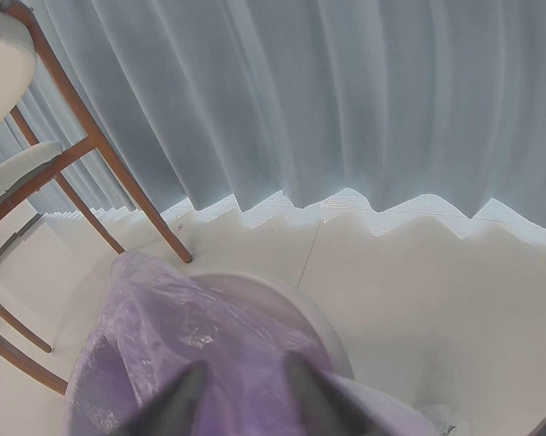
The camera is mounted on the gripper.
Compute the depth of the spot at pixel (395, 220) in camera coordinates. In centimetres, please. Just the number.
48.3

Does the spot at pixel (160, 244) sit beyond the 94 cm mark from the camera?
nope

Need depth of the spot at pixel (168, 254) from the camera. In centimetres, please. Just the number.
60.5

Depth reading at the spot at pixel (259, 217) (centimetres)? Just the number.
61.9

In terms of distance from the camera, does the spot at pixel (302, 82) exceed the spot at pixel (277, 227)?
nope

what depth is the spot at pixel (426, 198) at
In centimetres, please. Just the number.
50.8

